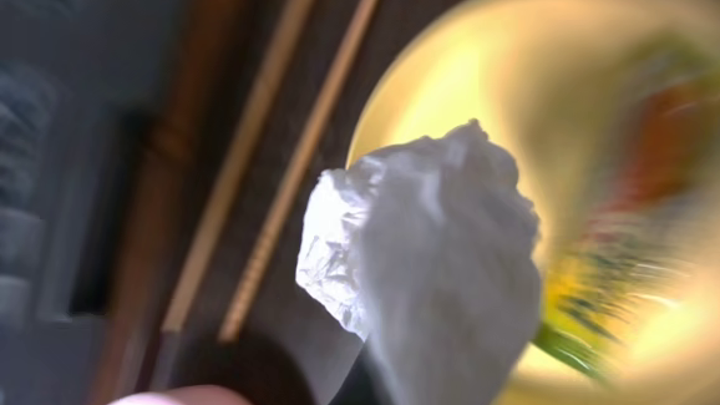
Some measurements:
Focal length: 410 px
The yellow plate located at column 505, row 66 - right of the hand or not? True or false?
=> True
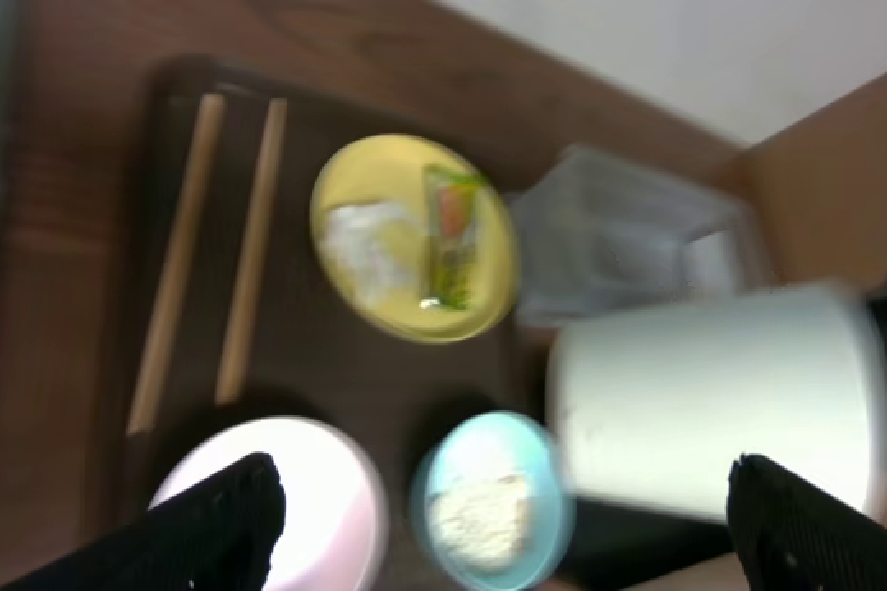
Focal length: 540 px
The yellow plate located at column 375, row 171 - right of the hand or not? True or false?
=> False
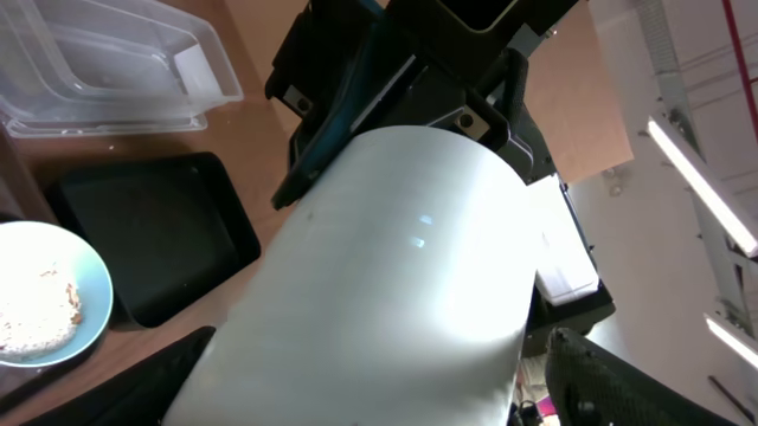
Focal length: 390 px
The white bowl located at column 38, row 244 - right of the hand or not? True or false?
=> False
